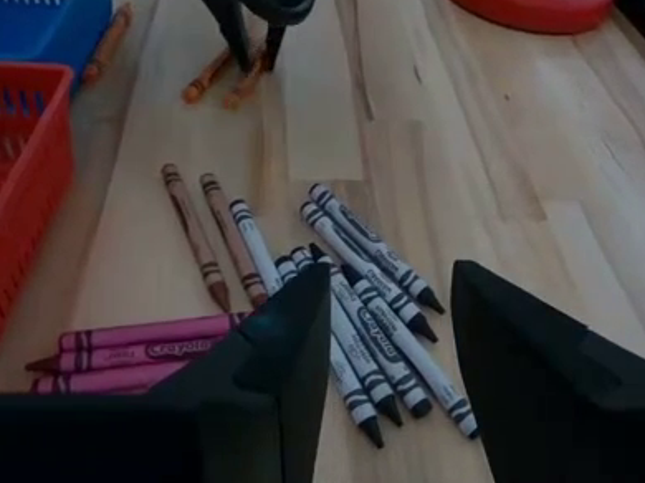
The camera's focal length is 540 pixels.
camera depth of the crayon located at [171, 174]	10.9 inches.
side shift to align with the crayon located at [171, 174]	3.9 inches to the left.
